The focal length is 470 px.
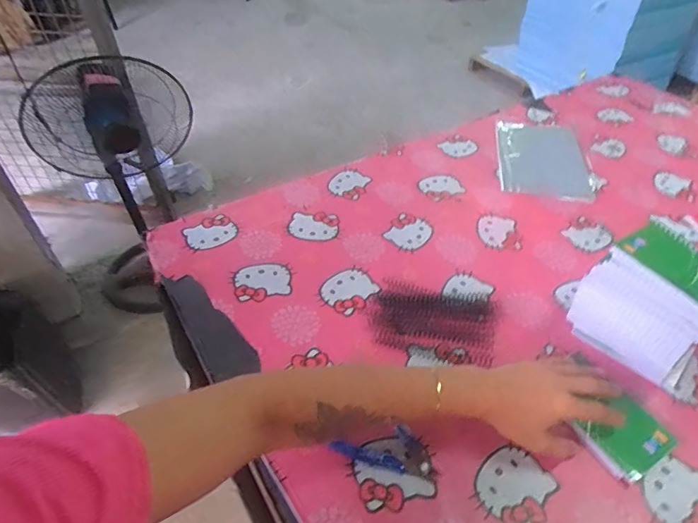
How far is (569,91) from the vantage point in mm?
1156

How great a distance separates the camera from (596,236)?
75.0 cm

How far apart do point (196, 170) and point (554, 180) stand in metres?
1.926

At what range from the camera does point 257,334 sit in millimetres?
613

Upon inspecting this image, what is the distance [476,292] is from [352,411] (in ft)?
1.030

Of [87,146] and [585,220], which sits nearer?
[585,220]

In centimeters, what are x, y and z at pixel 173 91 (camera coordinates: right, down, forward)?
(-51.6, -50.3, 141.1)

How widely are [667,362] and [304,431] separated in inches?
16.68

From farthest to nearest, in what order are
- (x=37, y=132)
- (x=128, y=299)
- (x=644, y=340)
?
(x=128, y=299), (x=37, y=132), (x=644, y=340)

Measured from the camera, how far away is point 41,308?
1.562 metres

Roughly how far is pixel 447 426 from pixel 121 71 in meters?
1.310

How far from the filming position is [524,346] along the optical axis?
59.2 cm

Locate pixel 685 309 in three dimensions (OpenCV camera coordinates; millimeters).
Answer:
(362, 51, 486)

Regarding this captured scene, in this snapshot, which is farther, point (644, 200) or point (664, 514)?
point (644, 200)

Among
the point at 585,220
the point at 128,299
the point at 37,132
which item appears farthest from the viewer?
the point at 128,299

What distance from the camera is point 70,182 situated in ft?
7.168

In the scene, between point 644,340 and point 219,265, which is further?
point 219,265

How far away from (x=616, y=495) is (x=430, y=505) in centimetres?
19.2

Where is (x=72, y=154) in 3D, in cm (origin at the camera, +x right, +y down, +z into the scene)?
(-86.2, -33.7, 150.4)

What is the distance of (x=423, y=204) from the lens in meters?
0.816

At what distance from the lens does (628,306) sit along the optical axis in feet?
1.763

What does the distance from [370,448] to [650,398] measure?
1.099 feet

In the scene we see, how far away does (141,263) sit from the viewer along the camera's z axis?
1895mm
